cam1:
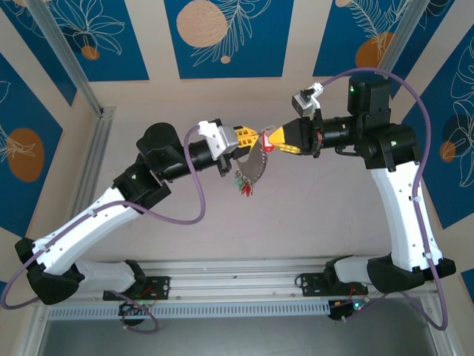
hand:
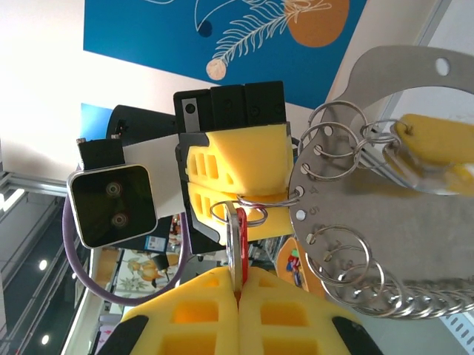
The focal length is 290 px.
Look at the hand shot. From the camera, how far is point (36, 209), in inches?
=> I'd say 152.3 inches.
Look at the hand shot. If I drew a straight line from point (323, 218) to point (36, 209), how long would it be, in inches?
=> I'd say 183.0 inches.
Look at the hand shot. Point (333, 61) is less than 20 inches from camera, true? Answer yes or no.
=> No.
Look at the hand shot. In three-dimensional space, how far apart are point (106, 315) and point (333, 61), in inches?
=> Roughly 152.1 inches in a straight line.
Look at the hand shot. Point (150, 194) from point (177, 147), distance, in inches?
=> It comes to 1.3 inches.
